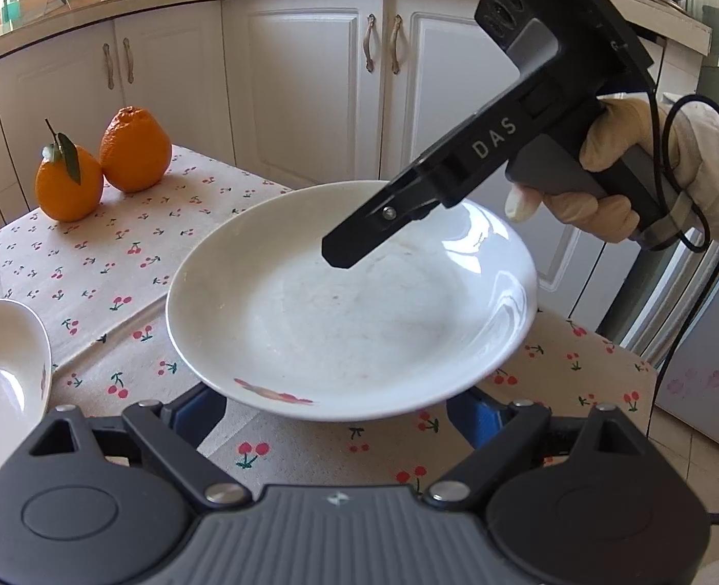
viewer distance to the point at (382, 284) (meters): 0.195
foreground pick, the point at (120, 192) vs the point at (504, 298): point at (504, 298)
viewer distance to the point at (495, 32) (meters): 0.171
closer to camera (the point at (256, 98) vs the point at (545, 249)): point at (545, 249)
